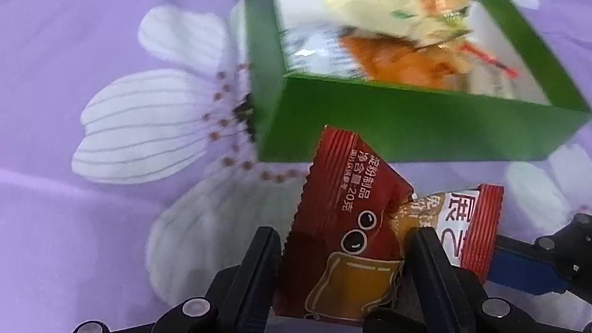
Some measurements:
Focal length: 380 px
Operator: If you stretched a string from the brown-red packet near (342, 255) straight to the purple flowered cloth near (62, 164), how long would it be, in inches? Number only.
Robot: 6.0
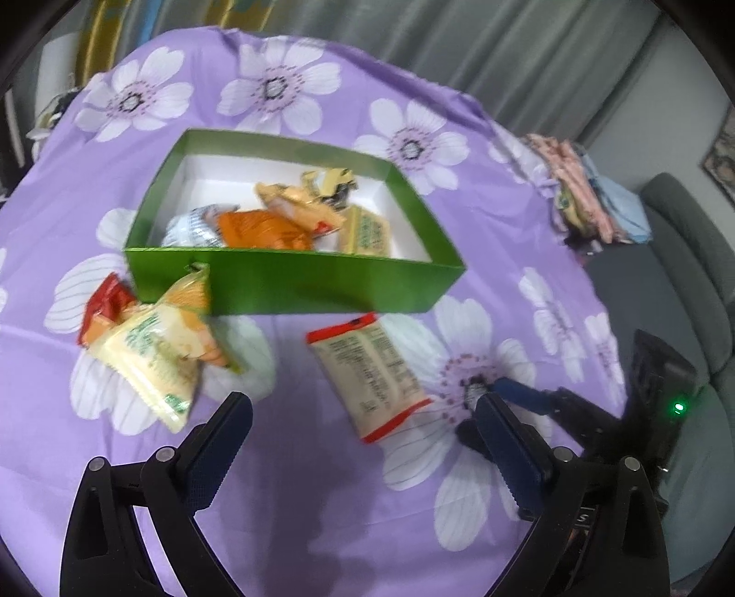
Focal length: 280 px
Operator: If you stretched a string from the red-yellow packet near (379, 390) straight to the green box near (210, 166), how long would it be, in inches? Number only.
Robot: 11.8
